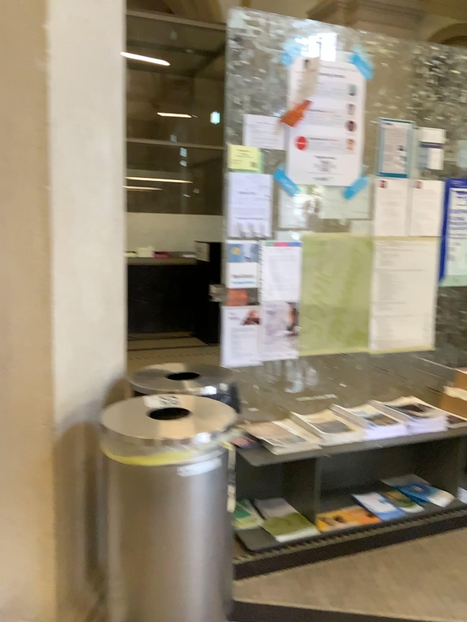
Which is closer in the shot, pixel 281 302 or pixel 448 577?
pixel 448 577

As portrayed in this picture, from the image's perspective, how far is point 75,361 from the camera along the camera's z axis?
1.68 m

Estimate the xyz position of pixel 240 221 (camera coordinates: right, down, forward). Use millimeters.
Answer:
(34, -423, 2696)

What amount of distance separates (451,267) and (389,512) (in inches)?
54.1

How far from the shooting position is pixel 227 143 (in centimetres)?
265

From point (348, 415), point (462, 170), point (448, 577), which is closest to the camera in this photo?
point (448, 577)

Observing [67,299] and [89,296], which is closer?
[67,299]

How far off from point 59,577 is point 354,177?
2189 millimetres

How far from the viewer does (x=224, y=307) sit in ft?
9.04

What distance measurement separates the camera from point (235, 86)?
8.55ft

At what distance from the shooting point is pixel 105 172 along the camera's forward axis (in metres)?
1.85

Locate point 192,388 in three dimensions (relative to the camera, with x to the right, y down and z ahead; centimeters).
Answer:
(-13, 25, 183)

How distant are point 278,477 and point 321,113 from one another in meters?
1.84

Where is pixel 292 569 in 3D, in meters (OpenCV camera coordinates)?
(0.25, 1.09, 2.44)

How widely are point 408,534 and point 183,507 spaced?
1666mm

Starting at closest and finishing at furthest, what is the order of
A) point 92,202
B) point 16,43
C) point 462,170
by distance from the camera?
1. point 16,43
2. point 92,202
3. point 462,170

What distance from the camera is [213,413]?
1.63 meters

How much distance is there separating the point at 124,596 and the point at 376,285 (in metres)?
2.04

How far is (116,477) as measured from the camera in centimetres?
151

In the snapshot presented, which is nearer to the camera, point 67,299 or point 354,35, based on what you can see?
point 67,299

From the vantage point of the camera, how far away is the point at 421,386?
3303mm

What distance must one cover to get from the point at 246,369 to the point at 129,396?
112 cm

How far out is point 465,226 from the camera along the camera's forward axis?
3.19 meters
